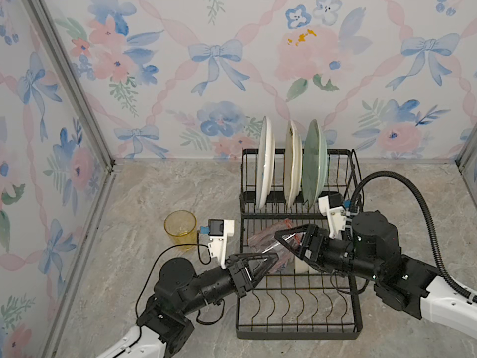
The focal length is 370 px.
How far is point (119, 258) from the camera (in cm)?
99.7
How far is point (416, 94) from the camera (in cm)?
108.0
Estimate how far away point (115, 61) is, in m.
1.00
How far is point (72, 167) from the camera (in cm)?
106.4
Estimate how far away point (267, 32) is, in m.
0.94
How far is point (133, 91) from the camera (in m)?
1.06
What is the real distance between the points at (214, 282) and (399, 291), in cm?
31.1
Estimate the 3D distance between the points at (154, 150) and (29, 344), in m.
0.65
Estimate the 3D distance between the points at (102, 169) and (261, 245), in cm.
76.7
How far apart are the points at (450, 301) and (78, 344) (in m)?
0.79
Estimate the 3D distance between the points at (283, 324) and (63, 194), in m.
0.68
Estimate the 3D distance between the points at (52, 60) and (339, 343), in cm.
99.3
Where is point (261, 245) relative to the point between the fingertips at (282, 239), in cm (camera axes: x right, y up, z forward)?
-4.3, -1.1, 0.0
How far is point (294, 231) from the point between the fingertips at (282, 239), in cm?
6.4
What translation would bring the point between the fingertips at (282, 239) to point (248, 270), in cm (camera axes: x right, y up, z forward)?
-6.7, -5.0, -6.1
